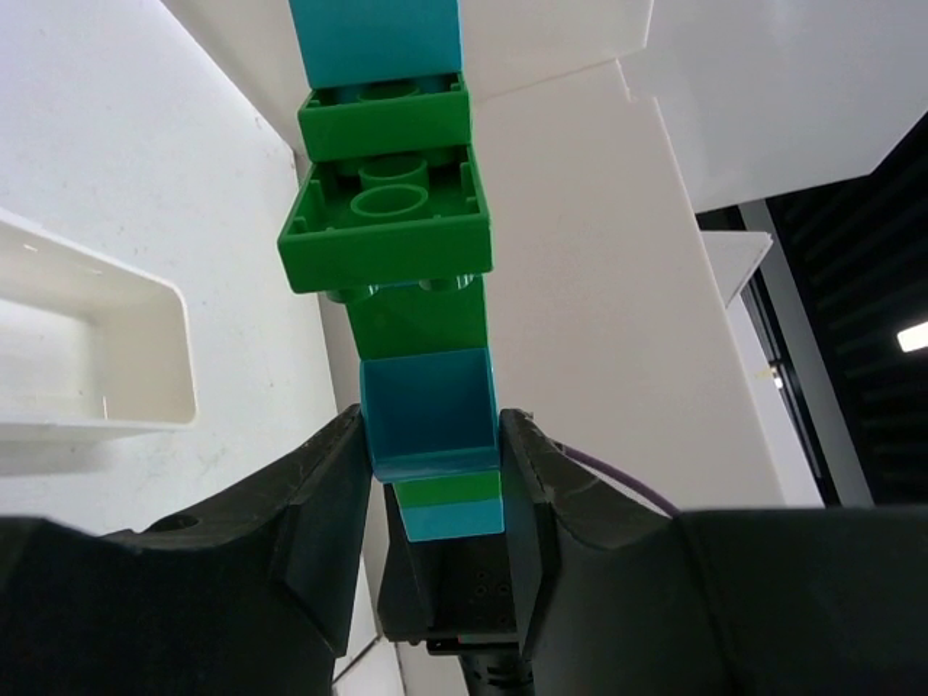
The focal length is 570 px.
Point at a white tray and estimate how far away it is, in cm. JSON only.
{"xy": [94, 347], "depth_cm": 36.6}
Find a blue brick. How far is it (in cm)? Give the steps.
Pixel: (355, 42)
Edges: (300, 44), (460, 44)
Apparent size = 460 − 300 = 160 px
True size ≈ 3.2 cm
Distance from the camera = focal length × true size / apparent size = 570 × 3.2 / 160 = 11.4 cm
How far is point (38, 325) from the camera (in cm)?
32.8
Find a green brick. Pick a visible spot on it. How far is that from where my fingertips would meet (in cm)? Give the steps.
Where the fingertips would meet: pixel (444, 418), depth ≈ 14.9 cm
Green brick: pixel (387, 116), depth ≈ 11.1 cm
Ahead = object depth − fingertip depth = 11.1 − 14.9 = -3.8 cm
Right of the fingertips ≈ -1.0 cm
Down from the fingertips ≈ -6.3 cm
Distance = √(ahead² + right² + down²) = √((-3.8)² + (-1.0)² + (-6.3)²) = 7.4 cm
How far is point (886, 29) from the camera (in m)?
0.95
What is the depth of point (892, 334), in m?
3.05
